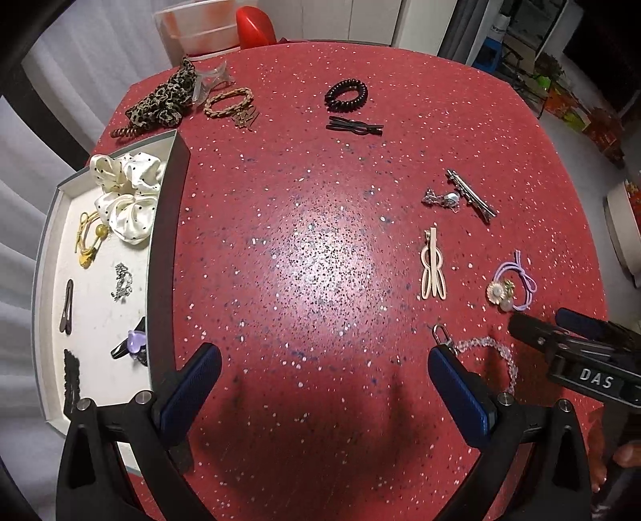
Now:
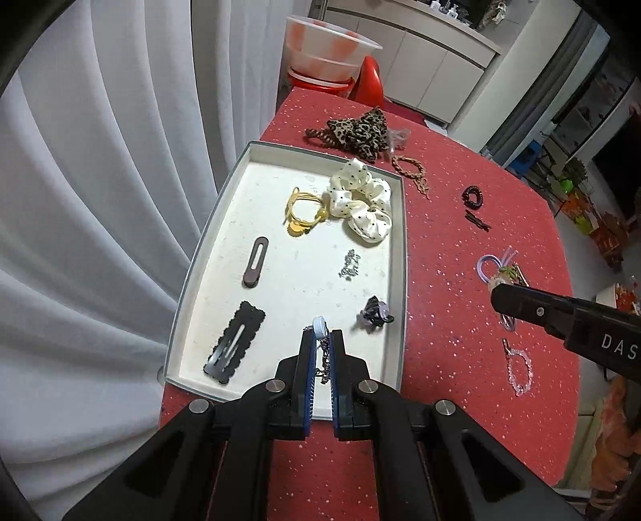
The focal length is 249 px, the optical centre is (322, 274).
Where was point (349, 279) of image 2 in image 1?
[124, 301]
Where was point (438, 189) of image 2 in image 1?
[276, 109]
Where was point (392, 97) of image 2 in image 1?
[313, 38]
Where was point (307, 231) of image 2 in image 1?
[92, 258]
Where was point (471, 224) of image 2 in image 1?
[342, 134]
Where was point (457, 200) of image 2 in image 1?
[313, 109]
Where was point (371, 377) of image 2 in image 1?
hidden
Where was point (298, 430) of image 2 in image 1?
on the gripper
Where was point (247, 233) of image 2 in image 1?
[65, 278]
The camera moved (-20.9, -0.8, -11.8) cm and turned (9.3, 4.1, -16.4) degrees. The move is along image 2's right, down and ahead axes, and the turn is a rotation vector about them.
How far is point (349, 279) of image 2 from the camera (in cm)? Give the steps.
Same point in image 1: (124, 301)
Lens distortion: too large to triangulate
Estimated depth ≈ 26.3 cm
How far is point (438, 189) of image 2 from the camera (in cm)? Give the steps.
Same point in image 1: (276, 109)
Lens distortion: too large to triangulate
Estimated depth ≈ 35.8 cm
